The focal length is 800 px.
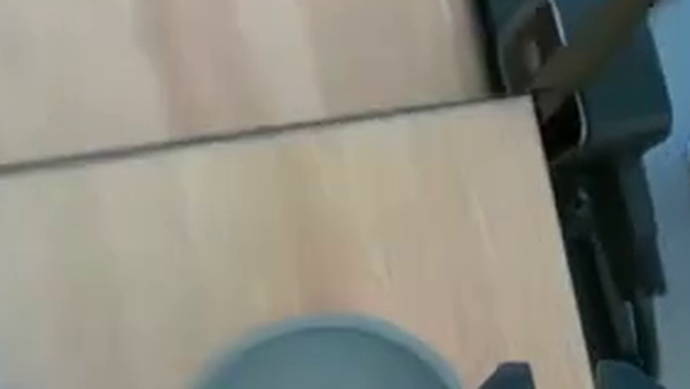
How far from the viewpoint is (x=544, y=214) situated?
196mm

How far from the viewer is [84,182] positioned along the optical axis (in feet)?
0.642

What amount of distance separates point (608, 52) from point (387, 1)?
0.107 metres

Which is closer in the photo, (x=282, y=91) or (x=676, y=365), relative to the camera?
(x=282, y=91)

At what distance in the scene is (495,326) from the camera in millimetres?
191

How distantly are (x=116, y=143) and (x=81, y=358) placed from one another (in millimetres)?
76

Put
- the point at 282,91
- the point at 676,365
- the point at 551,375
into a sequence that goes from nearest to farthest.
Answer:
the point at 551,375 → the point at 282,91 → the point at 676,365

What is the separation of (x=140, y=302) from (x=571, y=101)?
11.3 cm

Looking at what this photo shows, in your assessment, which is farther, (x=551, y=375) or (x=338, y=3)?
(x=338, y=3)

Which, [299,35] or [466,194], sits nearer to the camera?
[466,194]

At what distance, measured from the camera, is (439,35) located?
25.4 centimetres

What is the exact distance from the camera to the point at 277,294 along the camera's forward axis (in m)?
0.192

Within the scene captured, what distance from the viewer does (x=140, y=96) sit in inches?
9.68

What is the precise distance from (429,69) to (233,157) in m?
0.081

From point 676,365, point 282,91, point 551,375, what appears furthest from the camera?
point 676,365

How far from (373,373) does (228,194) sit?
60 mm

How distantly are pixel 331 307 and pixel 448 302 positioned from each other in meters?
0.028

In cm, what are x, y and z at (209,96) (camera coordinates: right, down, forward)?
(-3.8, -2.8, 24.7)

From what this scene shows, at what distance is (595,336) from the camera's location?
217mm

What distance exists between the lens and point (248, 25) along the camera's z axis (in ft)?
0.825

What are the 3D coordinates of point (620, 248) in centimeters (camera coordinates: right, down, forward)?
(7.4, 1.4, 20.5)

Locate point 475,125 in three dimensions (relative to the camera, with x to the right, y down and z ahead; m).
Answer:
(0.034, -0.017, 0.201)

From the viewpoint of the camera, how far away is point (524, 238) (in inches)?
7.68
